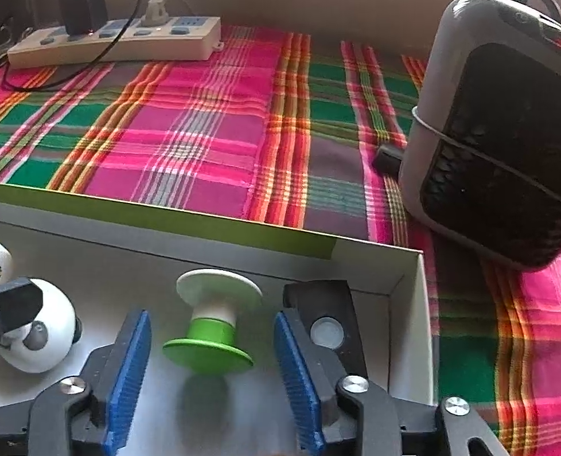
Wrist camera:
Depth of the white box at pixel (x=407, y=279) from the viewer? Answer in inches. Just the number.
5.6
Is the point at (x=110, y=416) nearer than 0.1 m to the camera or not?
yes
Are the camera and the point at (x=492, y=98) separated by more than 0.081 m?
yes
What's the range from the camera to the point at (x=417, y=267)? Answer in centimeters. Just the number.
13.5
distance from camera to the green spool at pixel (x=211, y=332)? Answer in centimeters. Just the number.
11.3
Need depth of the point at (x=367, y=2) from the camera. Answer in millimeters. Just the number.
360
